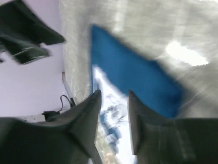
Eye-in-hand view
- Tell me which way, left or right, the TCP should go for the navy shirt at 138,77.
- right
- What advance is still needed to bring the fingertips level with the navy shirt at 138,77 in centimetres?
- 3.3cm
